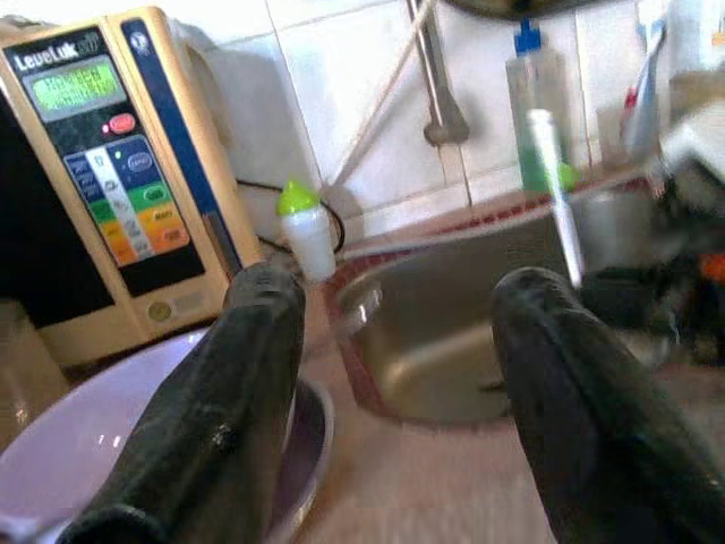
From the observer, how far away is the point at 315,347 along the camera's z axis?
0.38m

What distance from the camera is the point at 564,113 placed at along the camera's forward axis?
0.64 m

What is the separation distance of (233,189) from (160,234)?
0.258 feet

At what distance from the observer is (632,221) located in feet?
1.83

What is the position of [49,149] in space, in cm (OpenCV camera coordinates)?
(-26.1, -10.3, 37.4)

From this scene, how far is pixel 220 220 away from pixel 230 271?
5.0 centimetres

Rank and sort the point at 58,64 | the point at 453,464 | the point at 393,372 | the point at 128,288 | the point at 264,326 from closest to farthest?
the point at 264,326, the point at 453,464, the point at 58,64, the point at 128,288, the point at 393,372

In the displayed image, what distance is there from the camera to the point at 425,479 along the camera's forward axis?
0.732 feet

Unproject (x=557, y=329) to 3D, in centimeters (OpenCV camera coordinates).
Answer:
(3.2, 0.9, 7.5)

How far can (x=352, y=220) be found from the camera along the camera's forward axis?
61.9cm

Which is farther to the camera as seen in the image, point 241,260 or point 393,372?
point 393,372

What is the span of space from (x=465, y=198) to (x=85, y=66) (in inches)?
18.32

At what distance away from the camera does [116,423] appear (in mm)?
265

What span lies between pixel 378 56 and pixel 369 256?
251 mm

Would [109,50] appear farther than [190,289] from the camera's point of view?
No

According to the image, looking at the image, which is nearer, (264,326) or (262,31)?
(264,326)

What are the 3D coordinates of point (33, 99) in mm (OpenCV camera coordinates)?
(-265, -140, 363)

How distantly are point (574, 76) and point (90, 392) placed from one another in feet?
2.23

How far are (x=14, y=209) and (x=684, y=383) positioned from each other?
494mm

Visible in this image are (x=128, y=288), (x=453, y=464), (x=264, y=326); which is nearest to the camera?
(x=264, y=326)

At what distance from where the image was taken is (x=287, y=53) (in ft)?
1.79

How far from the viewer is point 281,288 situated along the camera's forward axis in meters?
0.09

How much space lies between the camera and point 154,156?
39.3cm
